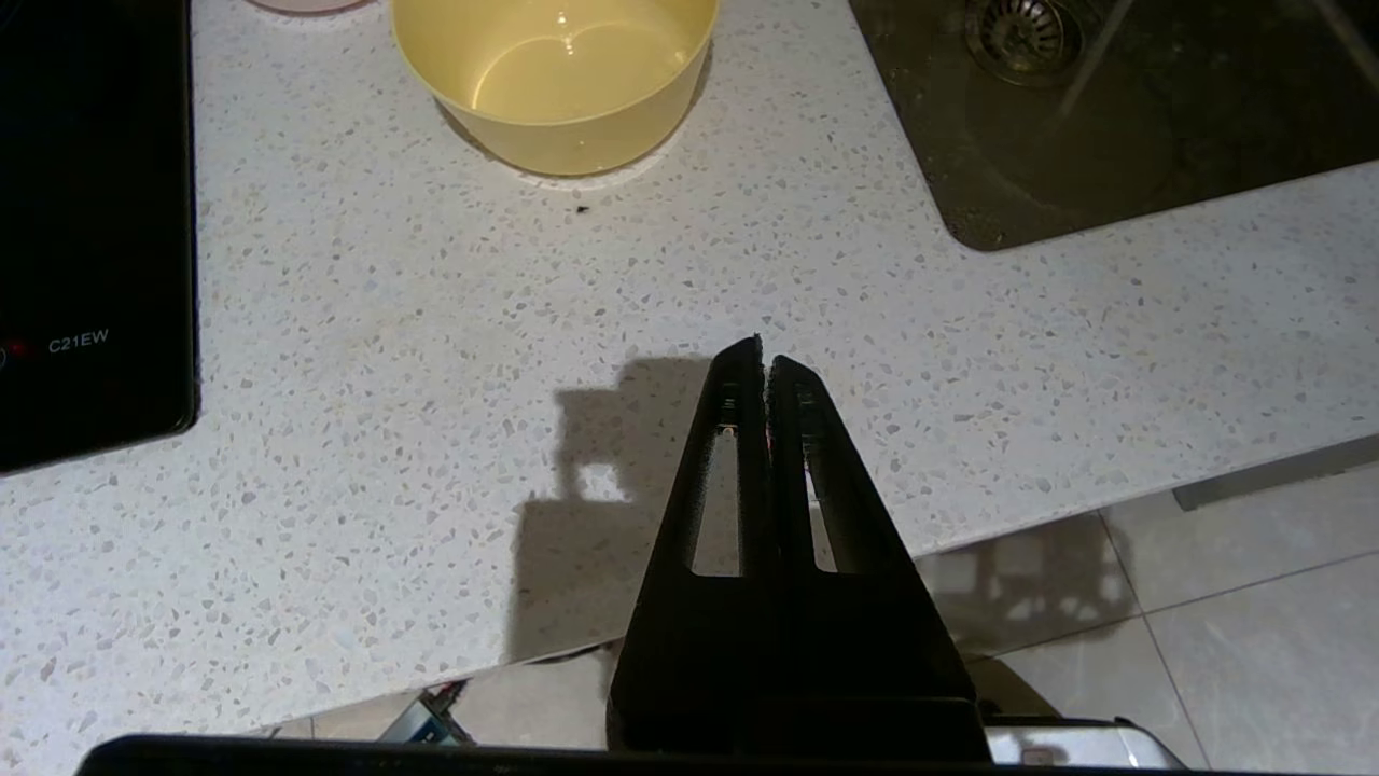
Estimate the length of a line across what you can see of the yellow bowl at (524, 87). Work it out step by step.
True span ~ 10.2 cm
Edge pixels: (429, 87), (694, 87)
Span in pixels = 694 - 429 = 265 px
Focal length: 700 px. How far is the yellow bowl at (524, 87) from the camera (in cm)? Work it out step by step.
Depth = focal length * true span / span in pixels = 700 * 10.2 / 265 = 26.9 cm
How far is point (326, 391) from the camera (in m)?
0.257
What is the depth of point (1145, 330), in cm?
25.3
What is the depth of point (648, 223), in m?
0.274
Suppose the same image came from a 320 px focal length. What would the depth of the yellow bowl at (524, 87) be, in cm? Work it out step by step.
Depth = focal length * true span / span in pixels = 320 * 10.2 / 265 = 12.3 cm
